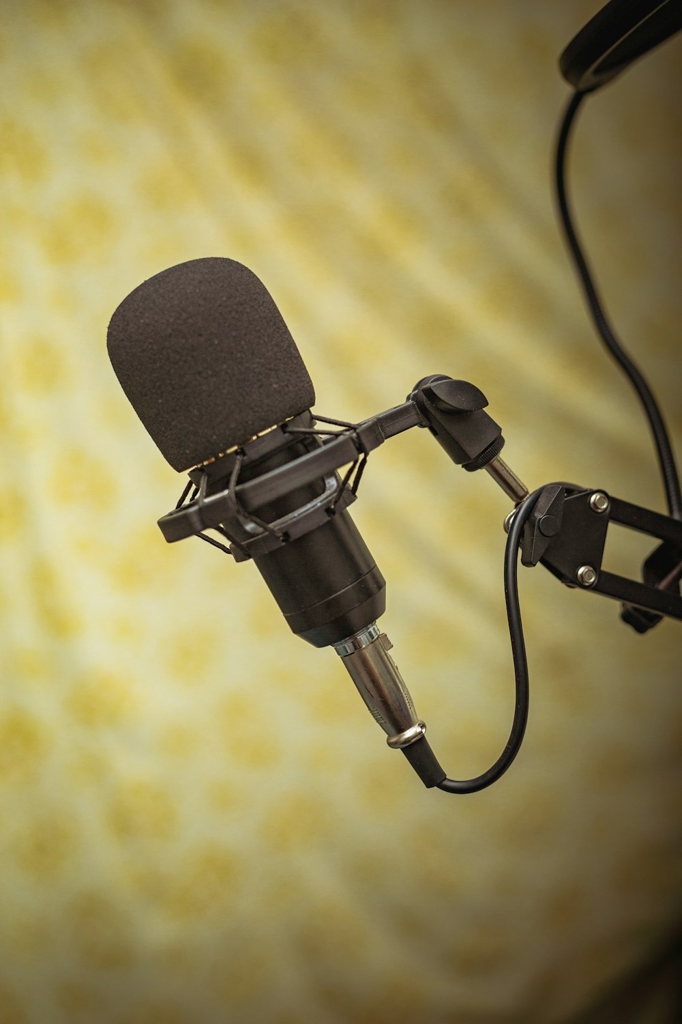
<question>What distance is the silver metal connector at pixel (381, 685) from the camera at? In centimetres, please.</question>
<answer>Maybe 55.5 centimetres.</answer>
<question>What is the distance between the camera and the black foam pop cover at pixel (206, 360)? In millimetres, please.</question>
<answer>The black foam pop cover at pixel (206, 360) sits about 526 millimetres away.</answer>
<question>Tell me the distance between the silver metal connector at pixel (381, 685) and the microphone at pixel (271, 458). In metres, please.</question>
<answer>Best guess: 0.110 metres.</answer>
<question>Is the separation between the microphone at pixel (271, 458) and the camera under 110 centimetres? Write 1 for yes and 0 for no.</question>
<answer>1</answer>
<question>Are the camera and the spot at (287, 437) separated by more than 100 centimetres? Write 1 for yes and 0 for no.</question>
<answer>0</answer>
